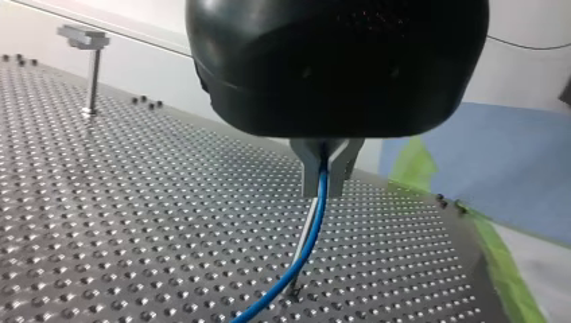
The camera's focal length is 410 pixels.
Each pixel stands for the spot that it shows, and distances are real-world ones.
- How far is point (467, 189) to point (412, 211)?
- 35.8cm
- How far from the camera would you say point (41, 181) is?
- 37.3cm
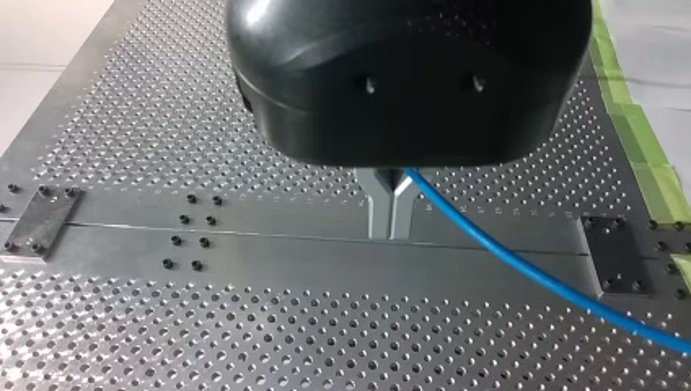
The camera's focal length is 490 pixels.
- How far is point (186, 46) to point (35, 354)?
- 50.7cm
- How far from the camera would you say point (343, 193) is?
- 58.8cm
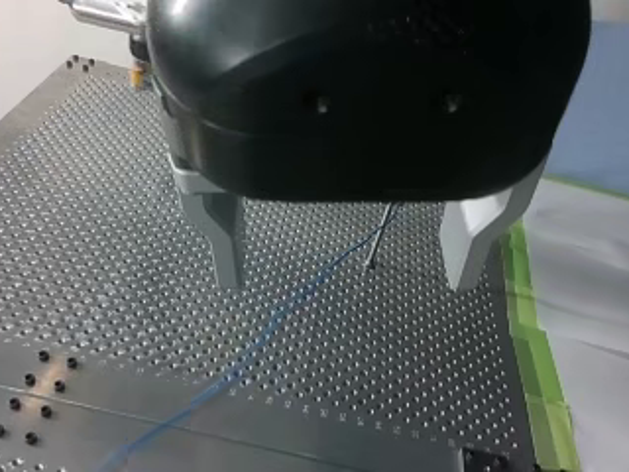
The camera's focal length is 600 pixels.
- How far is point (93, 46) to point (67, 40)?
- 7.0cm
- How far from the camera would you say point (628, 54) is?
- 139.0cm
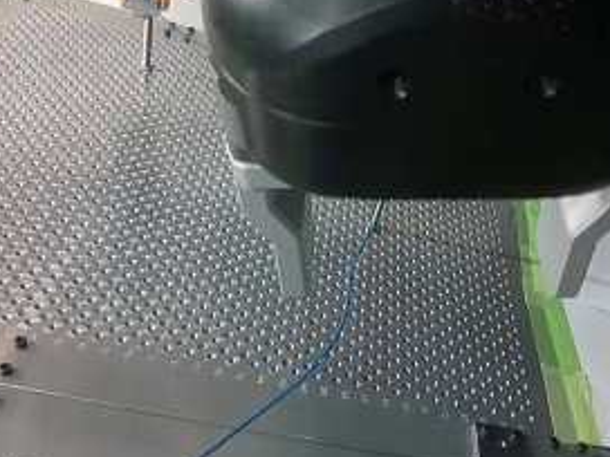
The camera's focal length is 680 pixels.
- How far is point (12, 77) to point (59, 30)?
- 15.0cm
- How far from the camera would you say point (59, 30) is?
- 103.6cm
